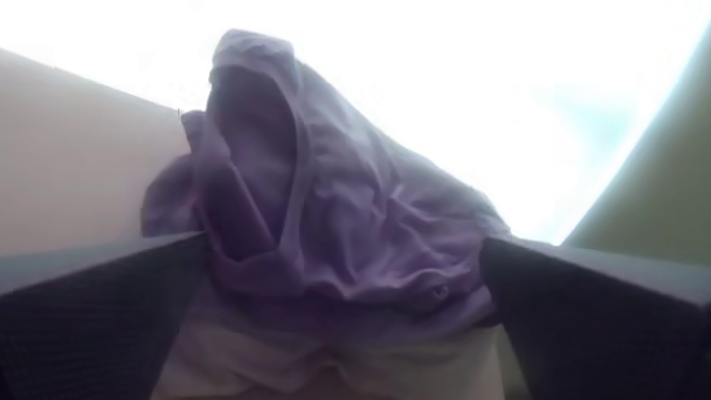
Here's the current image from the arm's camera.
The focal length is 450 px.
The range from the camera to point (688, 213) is 746 millimetres.
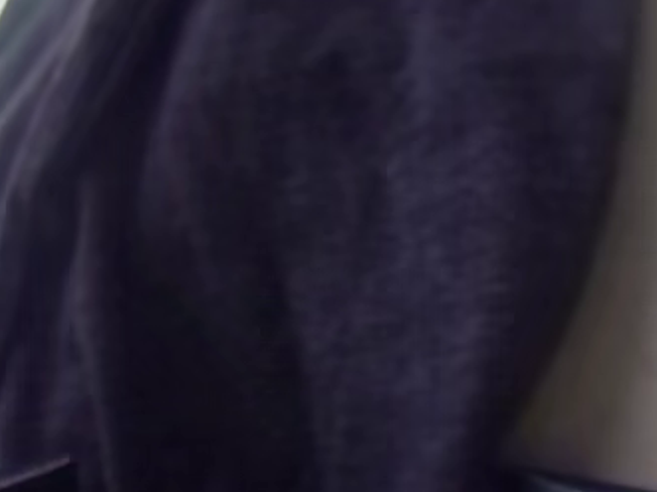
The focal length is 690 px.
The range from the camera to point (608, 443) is 105 millimetres.
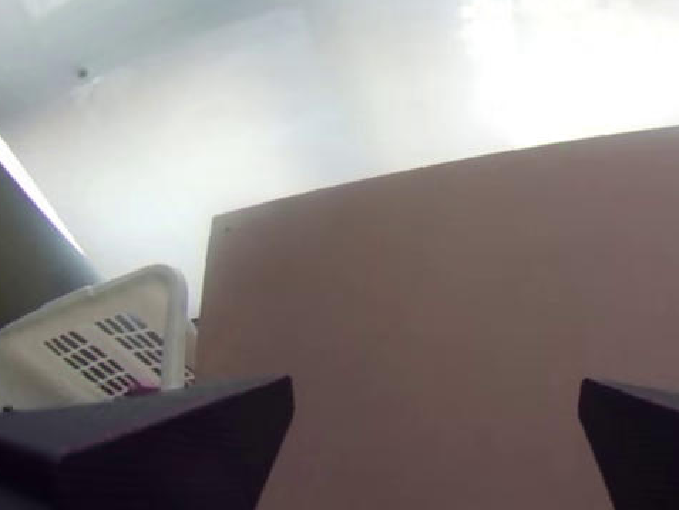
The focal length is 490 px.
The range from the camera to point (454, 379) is 378 millimetres.
